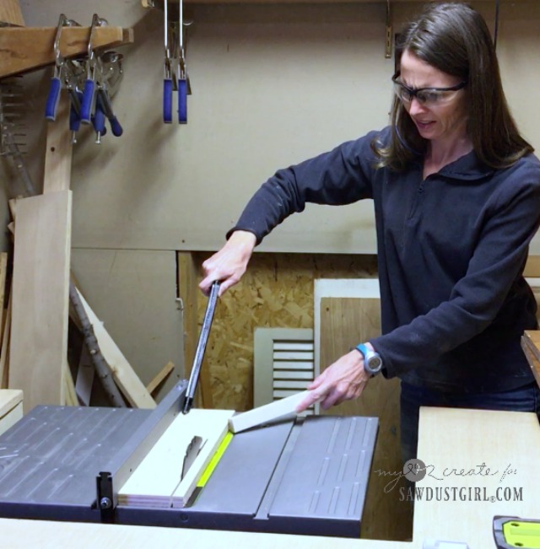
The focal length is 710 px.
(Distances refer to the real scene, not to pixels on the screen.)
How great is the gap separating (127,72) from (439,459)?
1609 millimetres

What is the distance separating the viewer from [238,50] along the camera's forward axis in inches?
86.2

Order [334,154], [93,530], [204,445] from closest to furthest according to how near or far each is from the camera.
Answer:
[93,530] → [204,445] → [334,154]

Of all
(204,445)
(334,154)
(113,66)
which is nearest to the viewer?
(204,445)

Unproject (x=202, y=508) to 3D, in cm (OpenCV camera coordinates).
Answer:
(-10, 34, 103)

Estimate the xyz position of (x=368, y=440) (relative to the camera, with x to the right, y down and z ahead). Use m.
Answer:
(0.17, 0.29, 1.23)

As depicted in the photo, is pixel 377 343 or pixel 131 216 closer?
pixel 377 343

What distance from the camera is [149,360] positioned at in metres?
2.45

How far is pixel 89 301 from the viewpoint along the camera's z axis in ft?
7.97

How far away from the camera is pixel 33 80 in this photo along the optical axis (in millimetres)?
2287

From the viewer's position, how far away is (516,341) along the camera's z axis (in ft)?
4.92

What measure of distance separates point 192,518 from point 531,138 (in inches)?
63.1

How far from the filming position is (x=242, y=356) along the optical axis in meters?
2.46

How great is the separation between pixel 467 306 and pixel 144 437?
0.62m

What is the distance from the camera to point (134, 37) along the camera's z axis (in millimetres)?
2211

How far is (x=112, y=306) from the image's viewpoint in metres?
2.43

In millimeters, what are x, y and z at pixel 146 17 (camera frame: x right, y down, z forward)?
(-383, -798, 2201)

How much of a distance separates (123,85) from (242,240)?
0.97 meters

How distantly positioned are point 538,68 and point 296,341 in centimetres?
113

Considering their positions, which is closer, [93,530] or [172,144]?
[93,530]

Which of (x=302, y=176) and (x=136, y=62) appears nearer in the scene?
(x=302, y=176)

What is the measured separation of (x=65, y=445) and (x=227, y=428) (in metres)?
0.28

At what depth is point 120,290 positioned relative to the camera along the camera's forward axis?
241 centimetres
